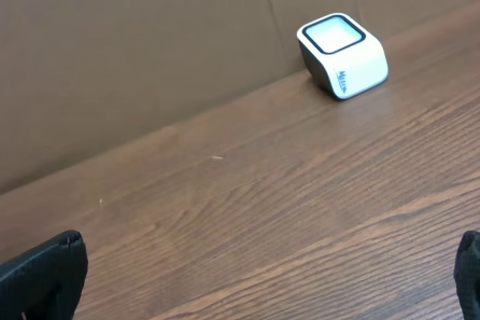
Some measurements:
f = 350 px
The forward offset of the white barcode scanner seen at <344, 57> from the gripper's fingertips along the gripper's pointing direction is 40.3 cm.
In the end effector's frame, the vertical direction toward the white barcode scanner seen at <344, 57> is down.
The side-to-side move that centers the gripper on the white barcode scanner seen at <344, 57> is 10.8 cm to the right.
